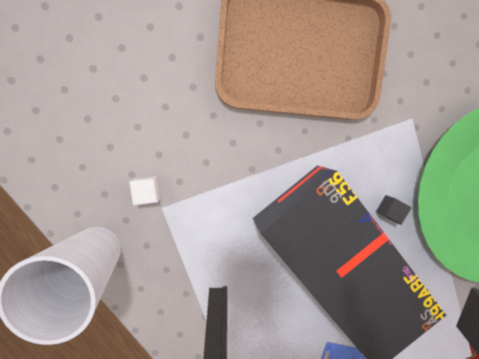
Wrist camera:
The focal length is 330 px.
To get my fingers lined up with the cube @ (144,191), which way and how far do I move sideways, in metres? Left 0.121 m.
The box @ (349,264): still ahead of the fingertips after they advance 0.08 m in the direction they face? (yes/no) Yes.
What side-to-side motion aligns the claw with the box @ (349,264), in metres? Right 0.071 m.
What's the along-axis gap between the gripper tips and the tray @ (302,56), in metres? 0.269 m.
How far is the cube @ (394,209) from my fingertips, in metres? 0.263 m.
